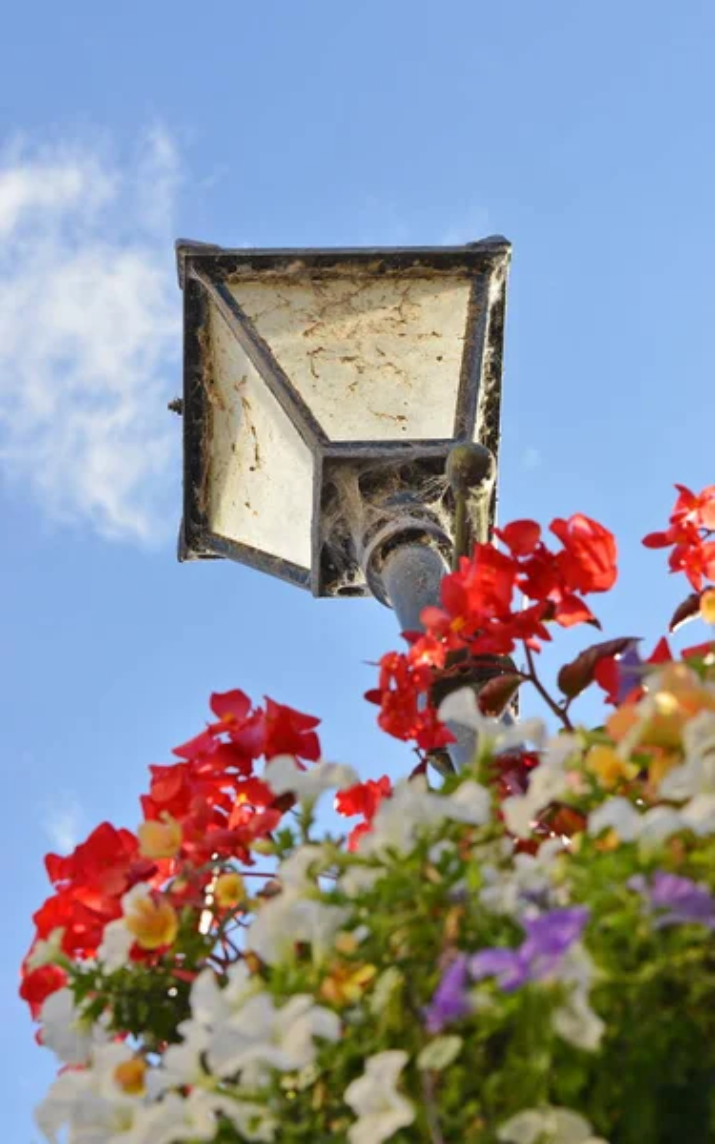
The street lamp lies at roughly 2.83 metres from the camera.
The weathered metal lamp frame lies at roughly 2.75 metres from the camera.
The flower cluster near 492,620 lies at roughly 1.73 metres from the camera.
The white petunia near 269,1038 lies at roughly 1.41 metres from the camera.
